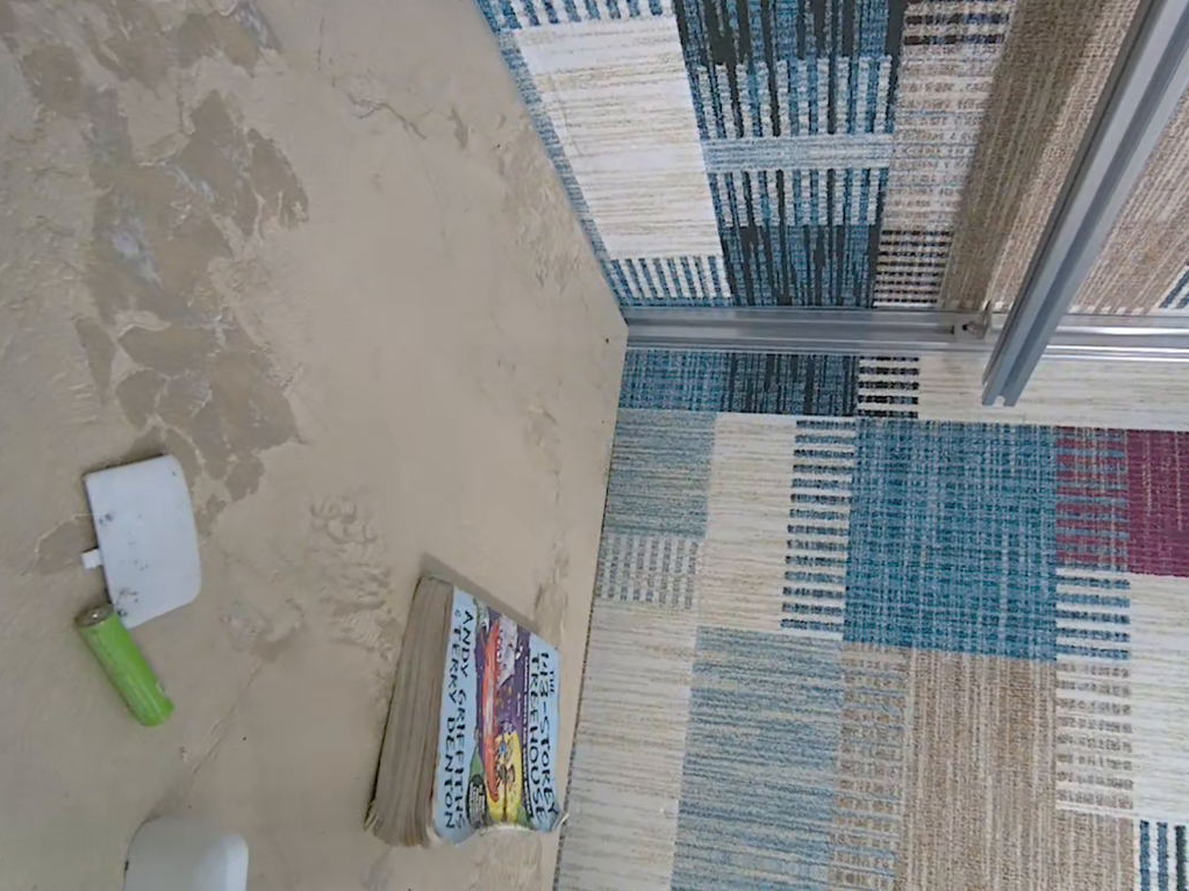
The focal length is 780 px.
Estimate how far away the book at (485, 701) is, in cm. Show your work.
True size ≈ 13.1 cm
Edge pixels: (459, 840), (503, 613)
Apparent size = √((503 − 459)² + (840 − 613)²) = 231 px
Distance from the camera = focal length × true size ÷ apparent size = 780 × 13.1 ÷ 231 = 44.2 cm
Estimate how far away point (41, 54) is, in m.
0.217
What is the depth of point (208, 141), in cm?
27.6
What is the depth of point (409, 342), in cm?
41.0
